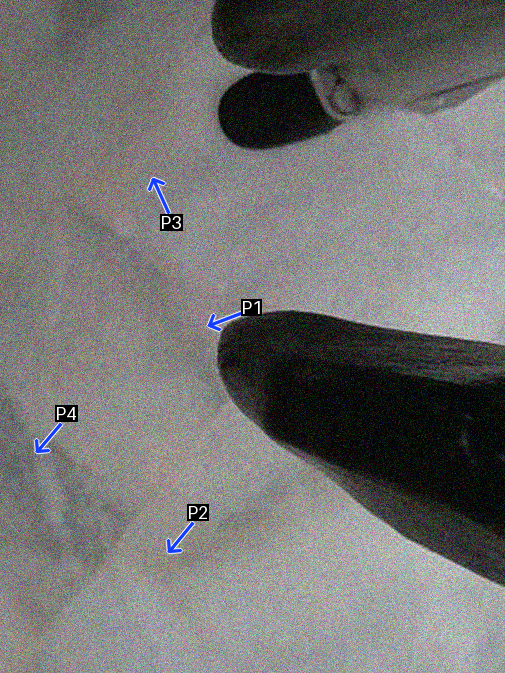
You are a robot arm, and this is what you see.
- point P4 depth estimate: 718 mm
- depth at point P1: 690 mm
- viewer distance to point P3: 655 mm
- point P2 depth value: 749 mm
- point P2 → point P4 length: 167 mm
